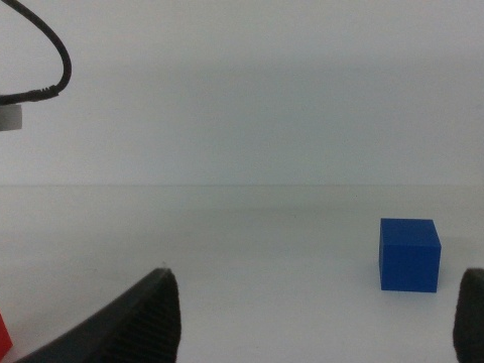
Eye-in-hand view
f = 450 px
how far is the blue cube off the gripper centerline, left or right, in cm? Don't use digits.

right: ten centimetres

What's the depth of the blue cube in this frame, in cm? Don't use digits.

forty-one centimetres

